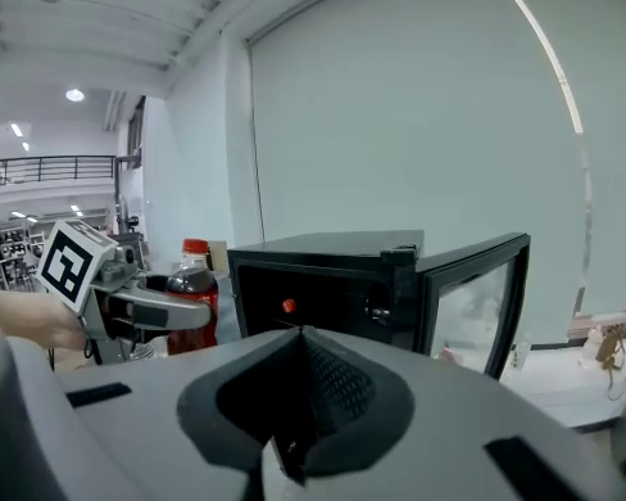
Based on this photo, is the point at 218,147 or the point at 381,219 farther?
the point at 218,147

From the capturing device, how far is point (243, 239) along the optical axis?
1.164 meters

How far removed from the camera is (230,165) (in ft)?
3.420

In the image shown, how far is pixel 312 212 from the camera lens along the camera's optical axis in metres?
1.037

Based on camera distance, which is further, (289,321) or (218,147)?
(218,147)

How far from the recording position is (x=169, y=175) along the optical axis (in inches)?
60.52

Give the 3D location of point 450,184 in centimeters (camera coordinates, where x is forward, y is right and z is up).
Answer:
(66.8, 56.4, 25.6)

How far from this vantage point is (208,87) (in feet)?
3.330

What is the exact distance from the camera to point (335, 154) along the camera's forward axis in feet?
2.922

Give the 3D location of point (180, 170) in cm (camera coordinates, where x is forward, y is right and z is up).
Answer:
(139.5, -116.2, 68.0)

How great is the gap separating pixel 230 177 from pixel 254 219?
0.999 feet

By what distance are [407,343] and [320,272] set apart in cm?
14.8

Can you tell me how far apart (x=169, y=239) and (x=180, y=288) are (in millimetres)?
2082

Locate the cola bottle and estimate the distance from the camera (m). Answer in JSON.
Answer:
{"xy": [193, 290], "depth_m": 0.189}

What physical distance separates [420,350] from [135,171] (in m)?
4.686

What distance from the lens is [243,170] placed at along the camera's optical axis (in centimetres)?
111.4

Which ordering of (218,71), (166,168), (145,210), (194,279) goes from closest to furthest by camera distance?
(194,279) < (218,71) < (166,168) < (145,210)

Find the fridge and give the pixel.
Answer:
(331,285)

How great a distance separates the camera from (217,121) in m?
1.014
